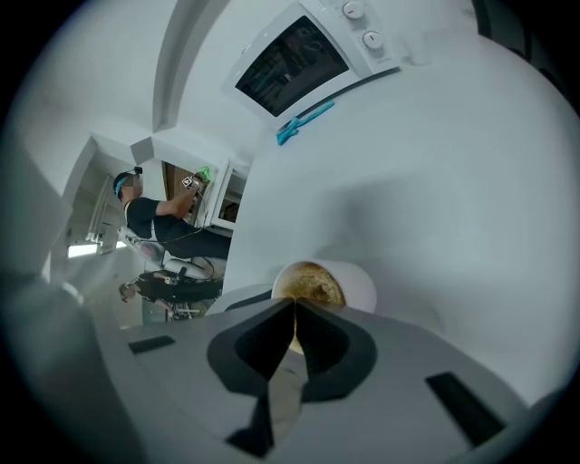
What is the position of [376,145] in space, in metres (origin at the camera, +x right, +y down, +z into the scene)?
(0.134, -0.139, 0.183)

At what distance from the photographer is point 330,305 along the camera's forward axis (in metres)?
0.090

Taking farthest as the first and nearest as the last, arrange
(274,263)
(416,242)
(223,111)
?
(223,111) → (274,263) → (416,242)

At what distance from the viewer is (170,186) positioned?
198.8cm

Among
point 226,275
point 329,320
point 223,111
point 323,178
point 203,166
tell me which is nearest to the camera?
point 329,320

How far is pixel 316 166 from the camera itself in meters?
0.269

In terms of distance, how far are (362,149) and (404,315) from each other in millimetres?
251

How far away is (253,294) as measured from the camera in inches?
6.43

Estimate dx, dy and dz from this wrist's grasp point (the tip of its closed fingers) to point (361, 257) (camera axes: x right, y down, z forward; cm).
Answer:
(9.4, -1.7, 6.1)

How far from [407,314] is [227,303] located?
0.723 feet

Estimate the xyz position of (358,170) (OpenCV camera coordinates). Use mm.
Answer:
(103, -96, 199)

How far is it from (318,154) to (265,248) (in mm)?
247

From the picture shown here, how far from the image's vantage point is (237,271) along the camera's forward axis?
388 mm

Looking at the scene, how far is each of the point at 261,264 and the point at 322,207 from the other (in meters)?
0.194

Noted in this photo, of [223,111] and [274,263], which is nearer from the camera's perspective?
[274,263]

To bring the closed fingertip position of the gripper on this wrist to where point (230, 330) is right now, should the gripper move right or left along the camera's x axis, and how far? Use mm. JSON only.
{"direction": "left", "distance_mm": 23}

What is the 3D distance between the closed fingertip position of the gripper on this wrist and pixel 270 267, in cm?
18.9

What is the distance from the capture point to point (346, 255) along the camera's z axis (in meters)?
0.183

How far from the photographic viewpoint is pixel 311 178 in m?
0.271

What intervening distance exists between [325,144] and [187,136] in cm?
137.5

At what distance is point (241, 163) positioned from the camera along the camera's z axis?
4.361 feet

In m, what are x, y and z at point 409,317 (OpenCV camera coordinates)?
(0.126, 0.096, 0.108)

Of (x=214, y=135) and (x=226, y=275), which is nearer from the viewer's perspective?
(x=226, y=275)

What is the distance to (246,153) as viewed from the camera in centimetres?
118.1

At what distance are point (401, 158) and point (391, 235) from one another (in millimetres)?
115

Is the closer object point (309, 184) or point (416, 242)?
point (416, 242)

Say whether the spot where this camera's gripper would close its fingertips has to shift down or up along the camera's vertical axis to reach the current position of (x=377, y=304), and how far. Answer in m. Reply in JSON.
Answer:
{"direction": "down", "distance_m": 0.035}
